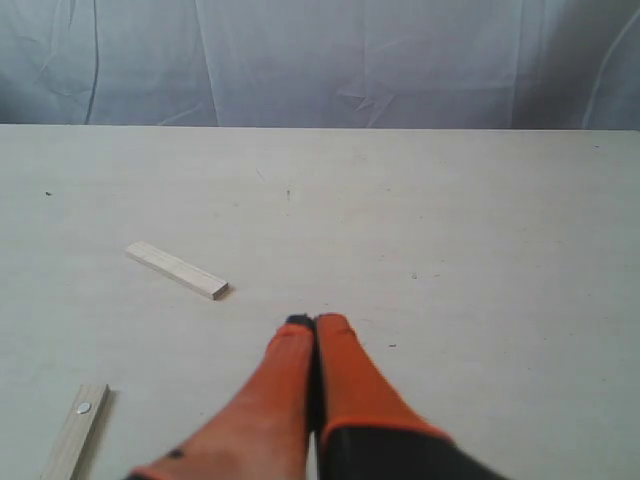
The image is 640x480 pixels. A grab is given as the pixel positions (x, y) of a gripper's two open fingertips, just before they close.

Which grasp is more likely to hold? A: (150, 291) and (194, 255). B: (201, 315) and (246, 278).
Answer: A

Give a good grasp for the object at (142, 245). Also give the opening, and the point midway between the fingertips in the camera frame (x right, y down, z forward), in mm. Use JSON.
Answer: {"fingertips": [[155, 285], [190, 260]], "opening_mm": 39, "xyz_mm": [-124, 45, 422]}

